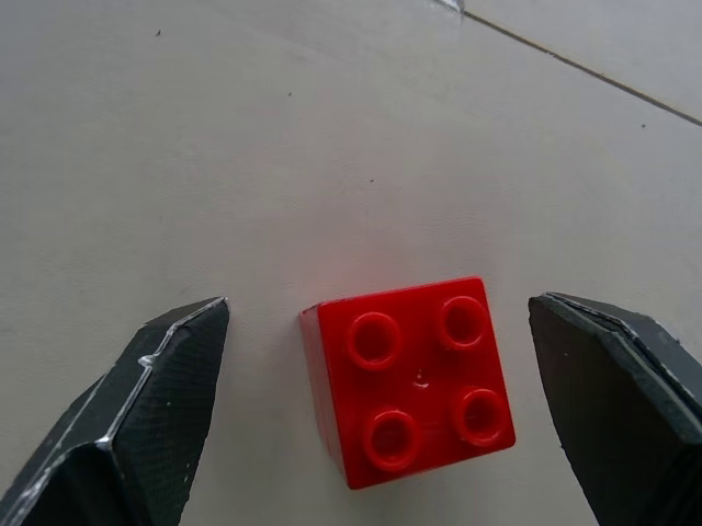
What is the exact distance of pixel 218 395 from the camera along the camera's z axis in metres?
0.099

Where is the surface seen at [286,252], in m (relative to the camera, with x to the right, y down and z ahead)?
(-0.015, -0.003, 0.110)

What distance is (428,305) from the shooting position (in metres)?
0.089

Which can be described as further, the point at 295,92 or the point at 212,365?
the point at 295,92

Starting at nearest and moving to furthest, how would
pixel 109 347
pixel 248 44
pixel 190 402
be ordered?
pixel 190 402 → pixel 109 347 → pixel 248 44

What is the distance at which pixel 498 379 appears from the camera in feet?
0.294

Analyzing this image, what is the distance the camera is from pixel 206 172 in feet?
0.356

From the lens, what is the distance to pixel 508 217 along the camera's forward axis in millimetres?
130

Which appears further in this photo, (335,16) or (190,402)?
(335,16)

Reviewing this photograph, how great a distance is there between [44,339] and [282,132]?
75mm

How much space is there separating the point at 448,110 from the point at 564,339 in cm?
7.9

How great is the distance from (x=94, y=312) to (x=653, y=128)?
19.1cm

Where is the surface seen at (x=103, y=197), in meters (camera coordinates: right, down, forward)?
(-0.057, -0.015, 0.102)

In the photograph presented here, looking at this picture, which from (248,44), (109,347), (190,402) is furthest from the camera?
(248,44)

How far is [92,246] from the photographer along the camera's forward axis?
0.325ft

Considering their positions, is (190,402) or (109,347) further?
(109,347)

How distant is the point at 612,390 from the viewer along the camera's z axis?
0.068 m

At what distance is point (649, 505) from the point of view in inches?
2.41

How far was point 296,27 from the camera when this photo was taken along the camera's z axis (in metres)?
0.122

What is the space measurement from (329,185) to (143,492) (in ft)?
0.265

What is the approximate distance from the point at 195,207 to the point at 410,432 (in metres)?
0.072

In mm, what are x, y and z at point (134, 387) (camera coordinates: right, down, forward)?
(-31, 18, 63)

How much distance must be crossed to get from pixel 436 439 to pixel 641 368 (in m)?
0.039
